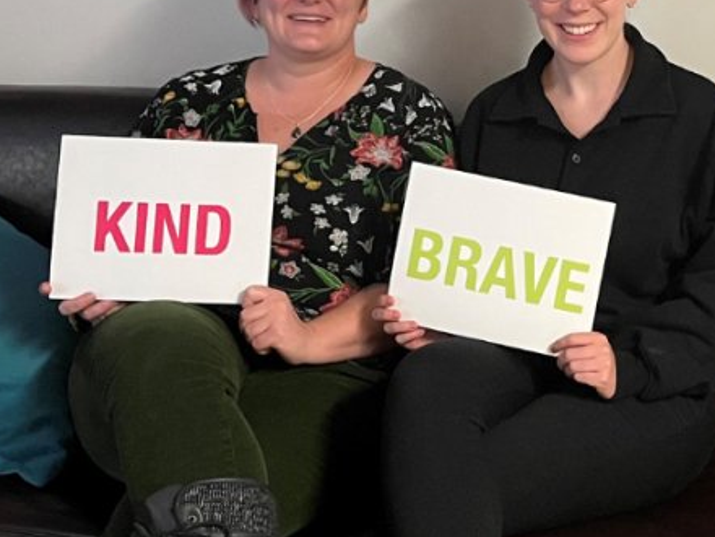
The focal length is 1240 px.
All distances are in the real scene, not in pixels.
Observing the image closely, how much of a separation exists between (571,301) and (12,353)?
0.82m

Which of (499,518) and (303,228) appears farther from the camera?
(303,228)

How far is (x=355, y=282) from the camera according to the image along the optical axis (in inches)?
74.3

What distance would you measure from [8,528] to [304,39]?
2.67 ft

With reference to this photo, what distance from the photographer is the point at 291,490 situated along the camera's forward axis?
160 centimetres

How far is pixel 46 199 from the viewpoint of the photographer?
2.16m

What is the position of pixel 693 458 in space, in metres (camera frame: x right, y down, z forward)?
(0.46, 0.26, 1.68)

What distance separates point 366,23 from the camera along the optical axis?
7.55 ft

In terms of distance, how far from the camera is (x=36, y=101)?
7.17ft

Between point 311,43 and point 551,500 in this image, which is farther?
point 311,43

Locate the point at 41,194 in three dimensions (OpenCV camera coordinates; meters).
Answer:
(-0.54, -0.13, 2.16)

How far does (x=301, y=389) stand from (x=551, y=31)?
621 millimetres

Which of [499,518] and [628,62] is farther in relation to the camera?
[628,62]

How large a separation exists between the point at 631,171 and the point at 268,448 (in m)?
0.64

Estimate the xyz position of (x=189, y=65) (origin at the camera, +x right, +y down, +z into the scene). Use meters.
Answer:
(-0.33, -0.39, 2.42)

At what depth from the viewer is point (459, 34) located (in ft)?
7.45

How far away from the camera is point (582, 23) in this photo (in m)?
1.72

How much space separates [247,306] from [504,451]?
0.44 meters

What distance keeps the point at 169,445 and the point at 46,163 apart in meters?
0.84

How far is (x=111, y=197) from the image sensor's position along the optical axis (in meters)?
1.76

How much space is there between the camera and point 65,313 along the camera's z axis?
5.84ft
